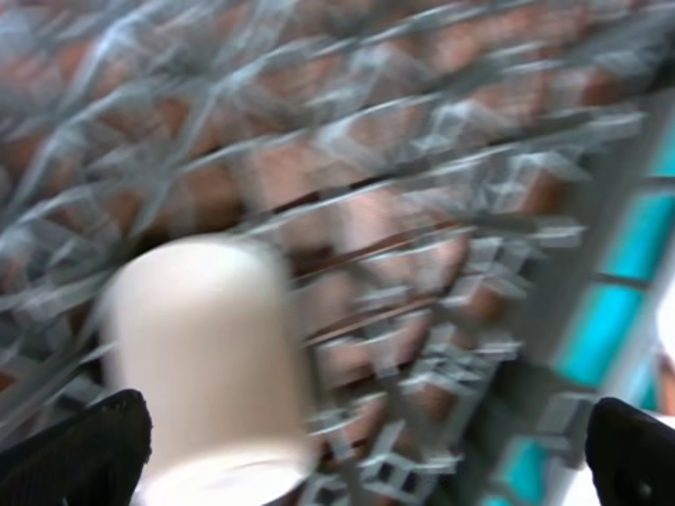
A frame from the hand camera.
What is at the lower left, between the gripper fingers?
A white, rounded cylindrical object

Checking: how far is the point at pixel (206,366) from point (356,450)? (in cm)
15.0 cm

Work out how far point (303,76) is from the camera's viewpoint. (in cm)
23.4 cm

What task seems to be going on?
A gripper seems to be picking up or putting down an object at a dark wire or plastic rack.

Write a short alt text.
Blurry close-up of a pale cylinder on a dark grid-like rack, with black gripper tips at the bottom corners.

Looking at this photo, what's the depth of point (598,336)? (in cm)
28.6 cm

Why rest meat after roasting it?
Resting lets the juices settle, so less runs out when the meat is cut.

